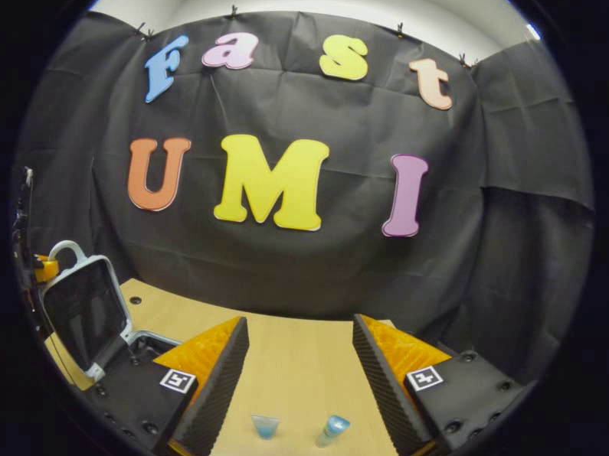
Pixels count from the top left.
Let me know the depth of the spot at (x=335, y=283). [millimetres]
812
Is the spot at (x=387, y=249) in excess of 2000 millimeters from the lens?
No.
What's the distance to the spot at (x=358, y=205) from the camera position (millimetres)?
744
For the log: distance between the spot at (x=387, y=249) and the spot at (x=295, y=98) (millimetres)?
675
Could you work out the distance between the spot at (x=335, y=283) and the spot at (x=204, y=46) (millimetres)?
1232
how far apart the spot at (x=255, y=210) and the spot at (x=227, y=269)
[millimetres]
262
